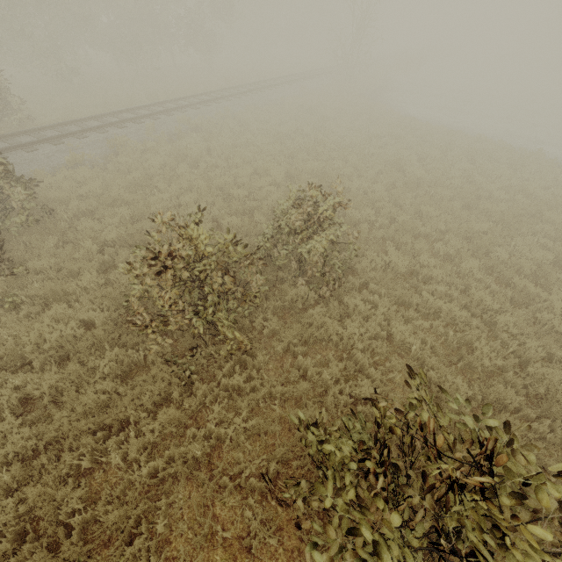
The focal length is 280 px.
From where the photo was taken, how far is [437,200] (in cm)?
1081

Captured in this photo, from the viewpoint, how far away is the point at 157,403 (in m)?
4.91

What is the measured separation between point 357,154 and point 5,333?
1430 centimetres

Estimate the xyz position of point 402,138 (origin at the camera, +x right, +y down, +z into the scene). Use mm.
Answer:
(6421, -7534, 14836)

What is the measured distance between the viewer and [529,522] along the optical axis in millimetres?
2262

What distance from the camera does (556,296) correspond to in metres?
6.51

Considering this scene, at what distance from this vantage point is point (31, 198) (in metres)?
7.08

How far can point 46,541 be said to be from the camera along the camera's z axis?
342 centimetres

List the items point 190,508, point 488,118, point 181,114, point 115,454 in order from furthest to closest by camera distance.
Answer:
point 488,118 > point 181,114 > point 115,454 > point 190,508

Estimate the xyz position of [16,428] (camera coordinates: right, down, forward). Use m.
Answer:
(-3.97, 2.20, 4.21)

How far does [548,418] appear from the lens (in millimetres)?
5102

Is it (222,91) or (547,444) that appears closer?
(547,444)

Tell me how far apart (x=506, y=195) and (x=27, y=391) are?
1499 cm

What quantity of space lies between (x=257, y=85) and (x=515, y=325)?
964 inches

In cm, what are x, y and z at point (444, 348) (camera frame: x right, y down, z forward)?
(355, 146, 609)

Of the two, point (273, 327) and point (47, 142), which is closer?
point (273, 327)

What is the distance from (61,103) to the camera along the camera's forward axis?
16.7 m

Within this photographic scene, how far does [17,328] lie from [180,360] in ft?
10.8

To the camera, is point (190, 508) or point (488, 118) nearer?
point (190, 508)

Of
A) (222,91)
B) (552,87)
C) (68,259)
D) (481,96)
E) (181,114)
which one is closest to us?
(68,259)

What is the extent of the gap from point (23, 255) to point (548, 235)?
15.2 metres

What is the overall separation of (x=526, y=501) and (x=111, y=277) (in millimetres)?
7593

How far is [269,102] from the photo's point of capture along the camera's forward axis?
19484 millimetres
